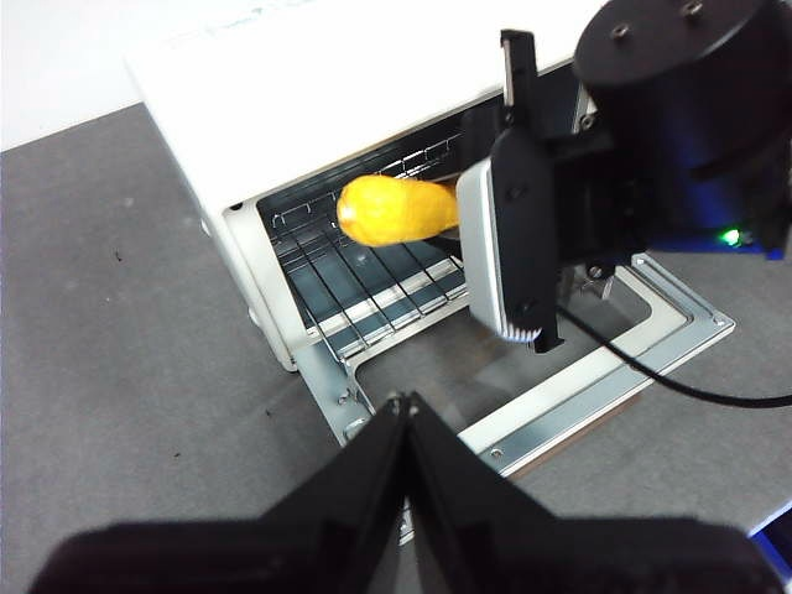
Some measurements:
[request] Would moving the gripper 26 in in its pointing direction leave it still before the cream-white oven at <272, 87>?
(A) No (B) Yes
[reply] A
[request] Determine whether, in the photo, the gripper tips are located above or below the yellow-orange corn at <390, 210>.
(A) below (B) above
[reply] A
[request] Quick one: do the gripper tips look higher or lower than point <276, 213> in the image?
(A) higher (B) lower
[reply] B
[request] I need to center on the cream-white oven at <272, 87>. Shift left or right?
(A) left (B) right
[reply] A
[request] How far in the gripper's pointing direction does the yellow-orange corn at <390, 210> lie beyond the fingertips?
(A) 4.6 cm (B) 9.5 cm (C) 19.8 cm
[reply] C
